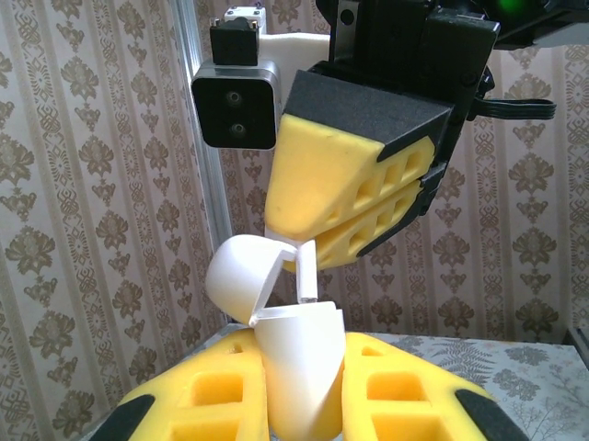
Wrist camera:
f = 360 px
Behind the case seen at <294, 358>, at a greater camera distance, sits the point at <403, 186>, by six centimetres.
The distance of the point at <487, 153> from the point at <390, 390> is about sixty-eight centimetres.
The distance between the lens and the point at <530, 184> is sixty-three centimetres.
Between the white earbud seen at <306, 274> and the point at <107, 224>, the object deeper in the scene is the point at <107, 224>.
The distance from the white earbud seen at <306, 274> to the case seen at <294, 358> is three centimetres.
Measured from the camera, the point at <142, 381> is sixty-nine centimetres away.
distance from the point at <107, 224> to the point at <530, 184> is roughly seventy-six centimetres
